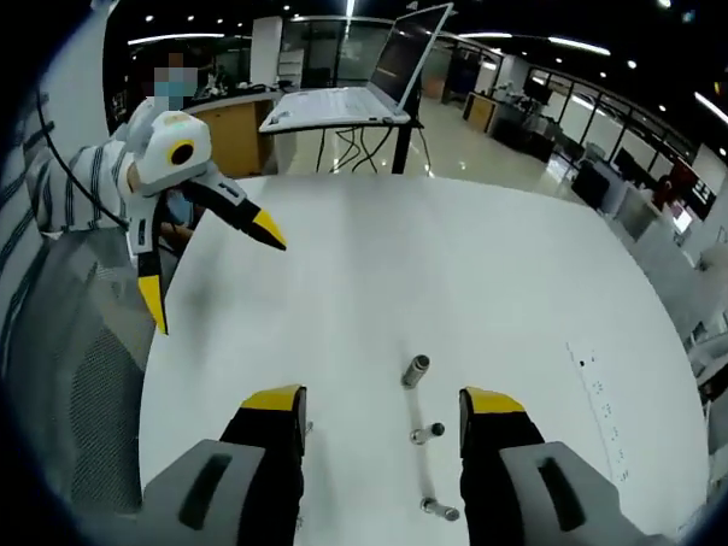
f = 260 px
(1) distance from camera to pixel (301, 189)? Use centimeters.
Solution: 47 cm
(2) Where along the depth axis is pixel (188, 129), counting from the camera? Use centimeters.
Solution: 15 cm
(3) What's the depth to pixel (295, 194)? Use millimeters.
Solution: 458 mm
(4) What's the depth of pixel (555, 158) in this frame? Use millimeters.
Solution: 3515 mm
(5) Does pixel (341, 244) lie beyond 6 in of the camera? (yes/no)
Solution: yes
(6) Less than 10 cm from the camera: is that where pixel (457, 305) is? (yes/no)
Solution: no
